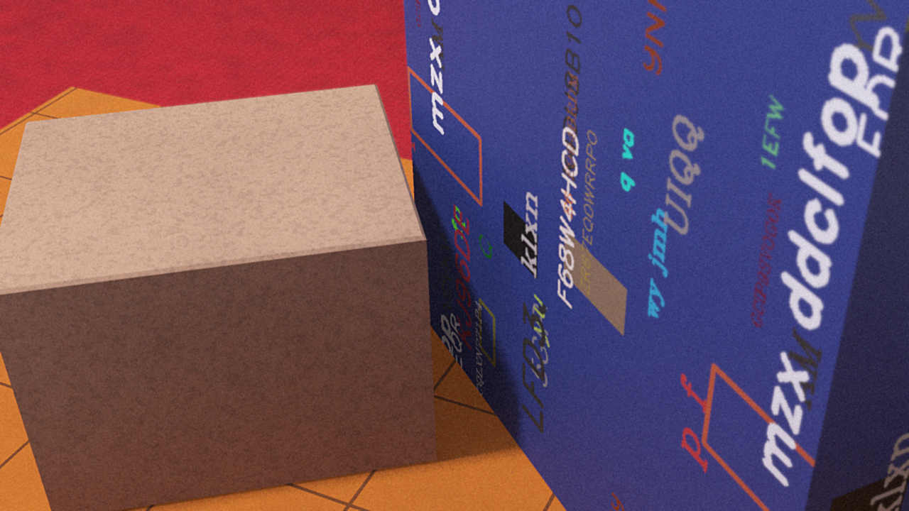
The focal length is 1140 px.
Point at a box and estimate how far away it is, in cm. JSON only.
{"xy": [215, 299], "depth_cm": 24.7}
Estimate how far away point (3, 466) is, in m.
0.29
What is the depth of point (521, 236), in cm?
25.4
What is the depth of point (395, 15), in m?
2.52
